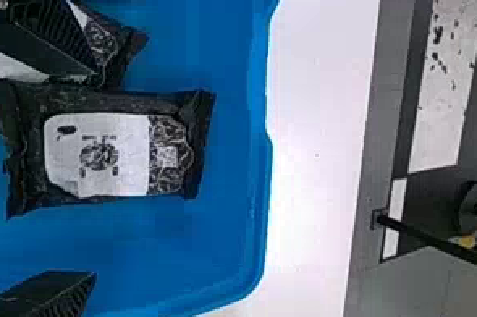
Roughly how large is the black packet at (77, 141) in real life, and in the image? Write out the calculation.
Physical size ≈ 12.5 cm
Edge pixels: (6, 149), (207, 128)
Size in the image = √((207 - 6)² + (149 - 128)²) = 202 px
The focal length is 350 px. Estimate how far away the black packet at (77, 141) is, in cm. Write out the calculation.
Depth = focal length × physical size / size in the image = 350 × 12.5 / 202 = 21.7 cm
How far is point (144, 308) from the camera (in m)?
0.232
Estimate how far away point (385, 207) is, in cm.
167.4
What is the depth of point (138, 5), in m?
0.249
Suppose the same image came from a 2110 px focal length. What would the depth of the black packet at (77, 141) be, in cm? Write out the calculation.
Depth = focal length × physical size / size in the image = 2110 × 12.5 / 202 = 130.6 cm
